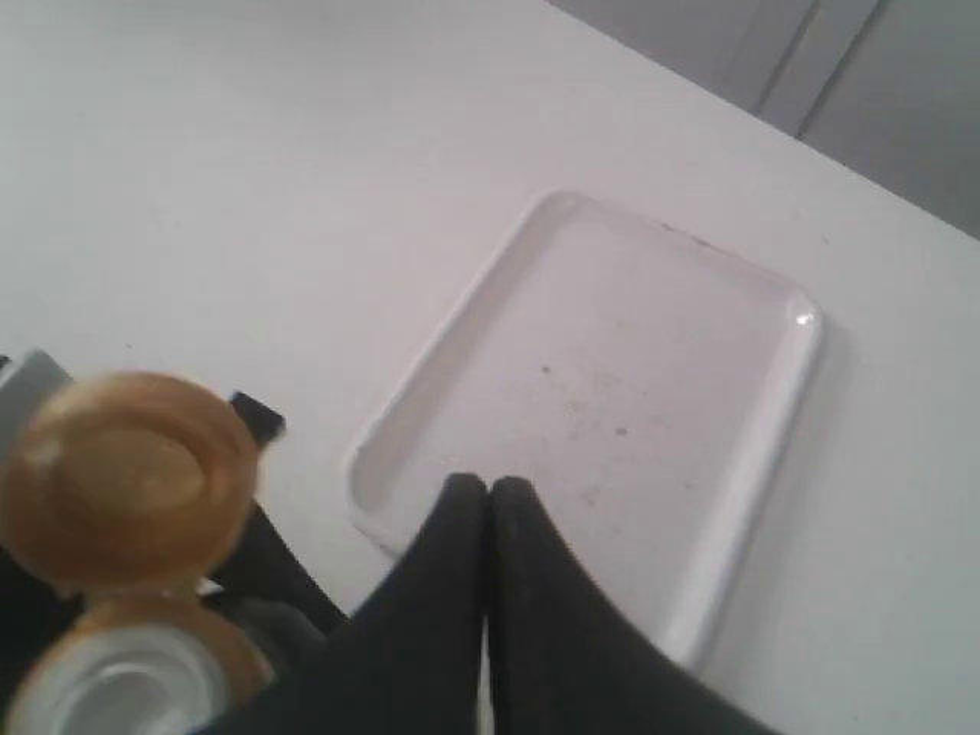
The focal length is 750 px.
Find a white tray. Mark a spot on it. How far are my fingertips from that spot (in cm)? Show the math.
Where the fingertips would meet: pixel (484, 535), depth ≈ 12.0 cm
White tray: pixel (620, 363), depth ≈ 43.6 cm
Ahead = object depth - fingertip depth = 43.6 - 12.0 = 31.6 cm
Right of the fingertips ≈ 7.8 cm
Down from the fingertips ≈ -1.5 cm
Straight-line distance = √(ahead² + right² + down²) = √(31.6² + 7.8² + (-1.5)²) = 32.6 cm
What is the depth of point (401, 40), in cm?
56.6
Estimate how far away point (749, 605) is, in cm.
37.4
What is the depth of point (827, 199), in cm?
51.8
